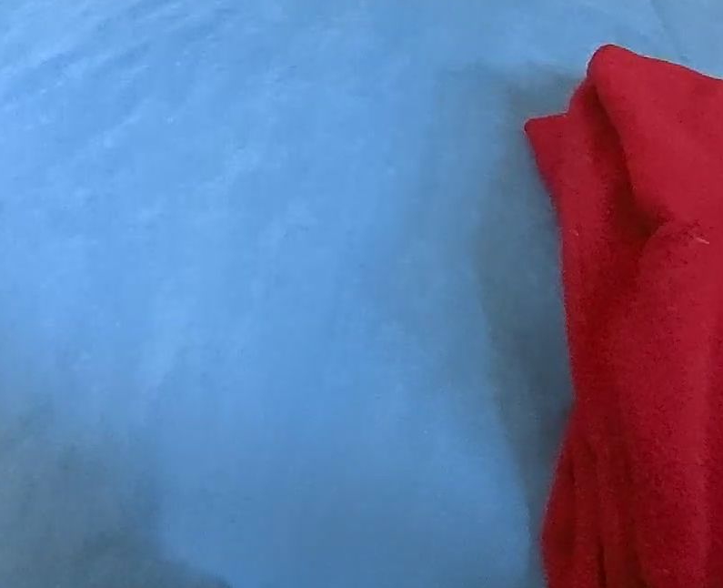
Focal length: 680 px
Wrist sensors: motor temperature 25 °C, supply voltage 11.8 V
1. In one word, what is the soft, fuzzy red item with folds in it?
Cloth
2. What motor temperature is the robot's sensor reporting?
25 °C
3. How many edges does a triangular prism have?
A triangular prism has nine edges.
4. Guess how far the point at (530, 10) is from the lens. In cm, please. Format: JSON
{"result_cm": 39}
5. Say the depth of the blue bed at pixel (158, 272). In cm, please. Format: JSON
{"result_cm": 22}
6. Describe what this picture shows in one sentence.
A folded, fuzzy red cloth lies at the right side of a blue fabric surface with soft shadows on it.
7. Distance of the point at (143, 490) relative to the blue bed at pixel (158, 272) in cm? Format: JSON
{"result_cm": 8}
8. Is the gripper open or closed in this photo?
Can't tell; no gripper is visible
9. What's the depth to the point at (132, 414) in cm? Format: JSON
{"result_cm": 18}
